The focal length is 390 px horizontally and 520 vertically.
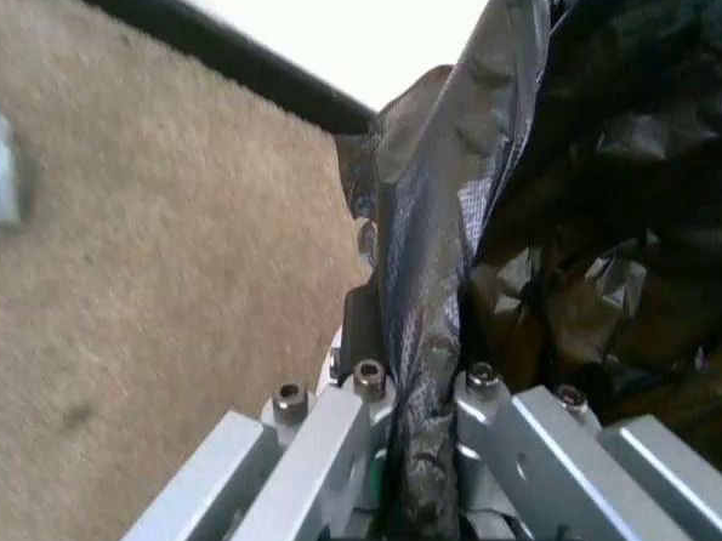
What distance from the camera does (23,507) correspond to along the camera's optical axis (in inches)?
10.98

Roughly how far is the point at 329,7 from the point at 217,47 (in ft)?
0.437

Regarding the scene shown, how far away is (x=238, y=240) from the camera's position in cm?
42.2

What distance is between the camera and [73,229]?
347 mm

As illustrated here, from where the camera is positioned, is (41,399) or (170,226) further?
(170,226)

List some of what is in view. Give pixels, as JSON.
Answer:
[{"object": "bag", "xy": [613, 168]}]

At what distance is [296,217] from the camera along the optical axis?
1.531 feet

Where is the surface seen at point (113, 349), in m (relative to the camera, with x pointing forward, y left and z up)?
(0.335, 0.211, -0.051)

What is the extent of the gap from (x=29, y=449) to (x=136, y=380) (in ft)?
0.248

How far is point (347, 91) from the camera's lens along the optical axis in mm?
485

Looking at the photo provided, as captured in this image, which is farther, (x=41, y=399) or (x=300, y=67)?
(x=300, y=67)

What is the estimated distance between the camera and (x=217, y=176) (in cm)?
43.2

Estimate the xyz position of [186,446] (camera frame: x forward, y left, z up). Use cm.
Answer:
(33.8, 15.1, -11.5)

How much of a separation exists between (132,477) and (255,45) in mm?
345

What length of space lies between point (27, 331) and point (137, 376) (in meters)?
0.083

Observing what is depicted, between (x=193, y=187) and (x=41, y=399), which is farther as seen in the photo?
(x=193, y=187)

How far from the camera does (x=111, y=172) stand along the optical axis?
14.88 inches

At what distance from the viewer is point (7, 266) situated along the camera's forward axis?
318 mm
